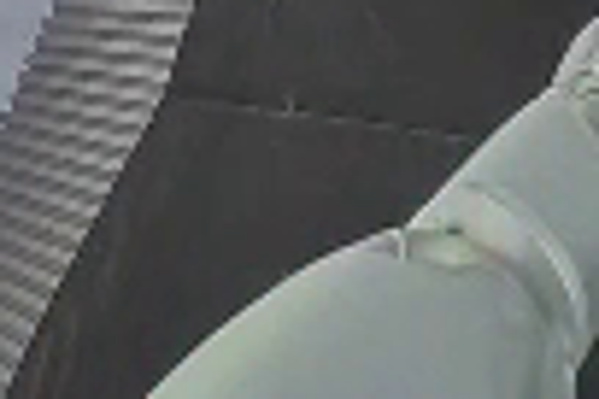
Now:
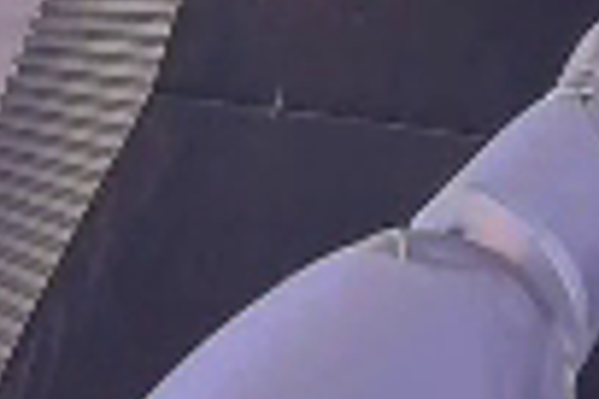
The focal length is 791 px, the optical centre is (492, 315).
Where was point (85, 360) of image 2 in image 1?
[98, 360]
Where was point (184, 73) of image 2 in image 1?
[197, 75]
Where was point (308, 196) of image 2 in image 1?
[323, 199]
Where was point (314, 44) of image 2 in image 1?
[329, 47]
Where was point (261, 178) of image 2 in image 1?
[275, 181]
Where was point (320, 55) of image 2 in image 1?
[334, 59]
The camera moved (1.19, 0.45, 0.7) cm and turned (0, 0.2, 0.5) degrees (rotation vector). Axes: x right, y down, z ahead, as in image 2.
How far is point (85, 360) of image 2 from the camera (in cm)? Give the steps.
Match in image 1: (98, 360)
Lens distortion: too large to triangulate
Estimated depth ≈ 98.8 cm
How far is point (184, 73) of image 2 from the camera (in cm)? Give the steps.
Match in image 1: (197, 75)
Lens distortion: too large to triangulate
Estimated depth ≈ 108.9 cm
